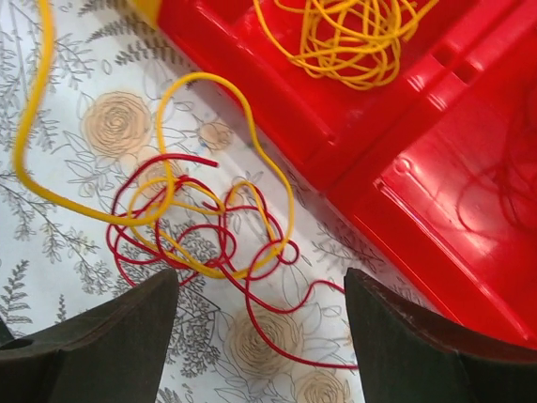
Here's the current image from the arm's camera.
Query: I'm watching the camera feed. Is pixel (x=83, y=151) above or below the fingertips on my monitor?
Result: above
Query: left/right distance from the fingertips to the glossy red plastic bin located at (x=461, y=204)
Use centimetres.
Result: right by 11.1
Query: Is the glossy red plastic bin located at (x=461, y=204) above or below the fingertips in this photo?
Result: above
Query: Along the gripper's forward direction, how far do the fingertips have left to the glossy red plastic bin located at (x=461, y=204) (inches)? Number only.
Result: 2.4
